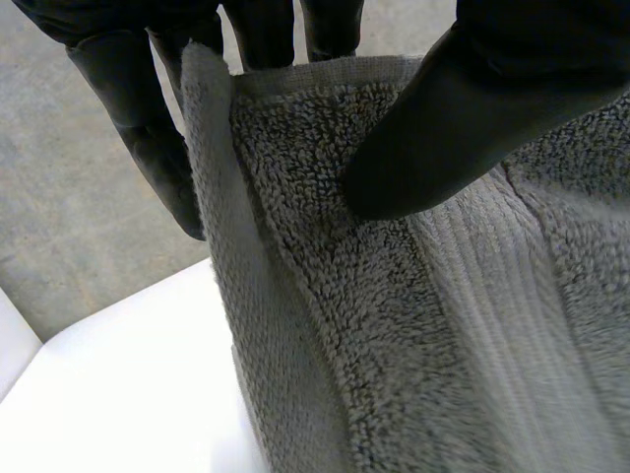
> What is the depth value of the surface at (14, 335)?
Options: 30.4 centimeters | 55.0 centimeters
55.0 centimeters
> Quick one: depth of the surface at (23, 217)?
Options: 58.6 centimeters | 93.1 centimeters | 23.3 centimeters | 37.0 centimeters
58.6 centimeters
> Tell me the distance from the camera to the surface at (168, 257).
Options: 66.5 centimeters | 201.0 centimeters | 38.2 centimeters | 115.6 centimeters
66.5 centimeters
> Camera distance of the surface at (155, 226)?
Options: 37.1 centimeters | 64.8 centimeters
64.8 centimeters
